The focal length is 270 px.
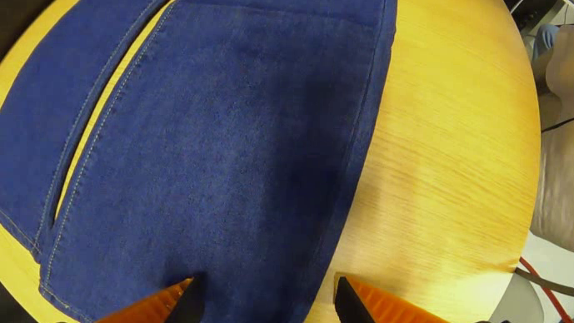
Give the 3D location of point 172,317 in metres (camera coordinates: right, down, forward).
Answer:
(-0.049, 0.076, 0.089)

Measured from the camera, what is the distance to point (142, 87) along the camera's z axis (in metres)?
0.18

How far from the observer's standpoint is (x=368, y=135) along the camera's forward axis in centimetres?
15.7

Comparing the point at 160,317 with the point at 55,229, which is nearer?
the point at 160,317

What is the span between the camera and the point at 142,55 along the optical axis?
185 millimetres

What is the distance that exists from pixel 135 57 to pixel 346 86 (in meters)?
0.17

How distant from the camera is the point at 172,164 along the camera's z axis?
0.523 ft

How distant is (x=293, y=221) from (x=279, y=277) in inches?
1.51

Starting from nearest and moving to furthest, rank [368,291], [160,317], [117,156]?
[160,317], [368,291], [117,156]

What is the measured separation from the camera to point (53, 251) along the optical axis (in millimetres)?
143

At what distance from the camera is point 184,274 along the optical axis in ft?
0.46

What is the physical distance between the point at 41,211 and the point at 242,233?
18.7 centimetres

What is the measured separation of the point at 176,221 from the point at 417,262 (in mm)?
152

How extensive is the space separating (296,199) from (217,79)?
0.349 feet

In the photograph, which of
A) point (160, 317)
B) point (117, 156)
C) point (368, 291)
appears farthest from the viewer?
point (117, 156)

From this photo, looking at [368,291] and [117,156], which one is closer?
[368,291]

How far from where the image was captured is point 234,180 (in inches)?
6.08

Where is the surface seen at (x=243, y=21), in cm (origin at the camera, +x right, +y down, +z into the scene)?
(-3.2, -12.9, 18.5)

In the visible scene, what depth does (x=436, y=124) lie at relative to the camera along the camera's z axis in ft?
0.51

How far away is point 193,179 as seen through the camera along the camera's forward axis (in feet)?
0.51

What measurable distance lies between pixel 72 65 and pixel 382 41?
28.5cm

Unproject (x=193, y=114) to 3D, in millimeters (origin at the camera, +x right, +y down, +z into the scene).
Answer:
(-62, -36, 167)
